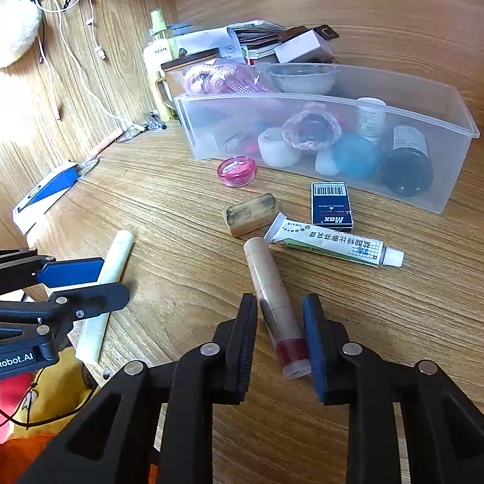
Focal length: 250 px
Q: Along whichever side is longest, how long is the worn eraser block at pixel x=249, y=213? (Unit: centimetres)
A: 3.8 cm
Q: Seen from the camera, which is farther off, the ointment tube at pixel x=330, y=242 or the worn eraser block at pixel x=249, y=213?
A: the worn eraser block
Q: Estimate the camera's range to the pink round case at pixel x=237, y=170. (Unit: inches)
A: 8.4 in
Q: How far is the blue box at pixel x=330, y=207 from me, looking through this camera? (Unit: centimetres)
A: 17.1 cm
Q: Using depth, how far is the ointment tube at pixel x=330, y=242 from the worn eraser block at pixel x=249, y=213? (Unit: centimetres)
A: 6.0 cm
